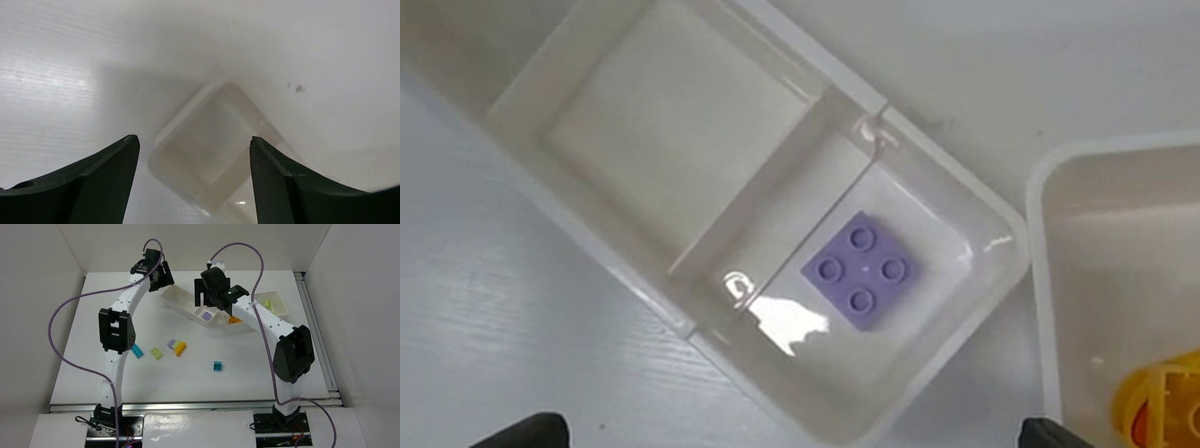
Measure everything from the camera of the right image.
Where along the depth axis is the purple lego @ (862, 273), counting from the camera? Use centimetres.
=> 31 centimetres.
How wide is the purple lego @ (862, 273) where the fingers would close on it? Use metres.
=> 0.03 metres.
